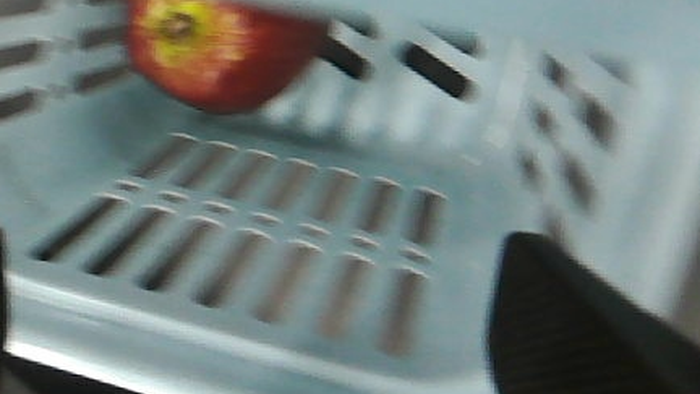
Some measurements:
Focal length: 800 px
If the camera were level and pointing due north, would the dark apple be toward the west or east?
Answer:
west
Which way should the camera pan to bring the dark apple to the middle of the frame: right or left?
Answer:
left
